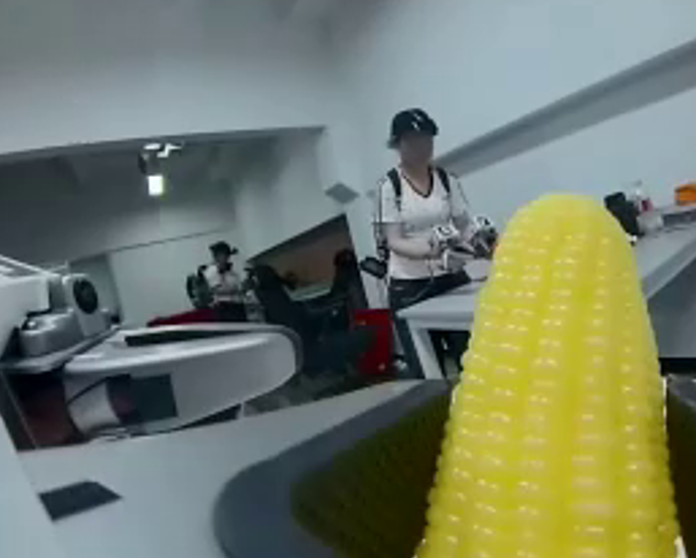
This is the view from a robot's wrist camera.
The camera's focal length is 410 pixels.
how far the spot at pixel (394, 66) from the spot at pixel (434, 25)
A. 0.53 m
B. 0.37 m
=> A
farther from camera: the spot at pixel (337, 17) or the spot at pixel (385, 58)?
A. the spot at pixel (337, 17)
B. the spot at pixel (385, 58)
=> A
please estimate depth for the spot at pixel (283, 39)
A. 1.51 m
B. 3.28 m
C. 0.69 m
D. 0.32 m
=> B
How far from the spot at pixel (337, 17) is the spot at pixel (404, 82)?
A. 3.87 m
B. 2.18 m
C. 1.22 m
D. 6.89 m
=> C
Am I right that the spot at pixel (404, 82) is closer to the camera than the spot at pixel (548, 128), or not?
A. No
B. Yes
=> A
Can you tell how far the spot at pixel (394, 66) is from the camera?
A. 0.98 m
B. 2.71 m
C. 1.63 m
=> B
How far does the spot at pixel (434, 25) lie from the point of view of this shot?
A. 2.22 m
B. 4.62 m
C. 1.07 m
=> A
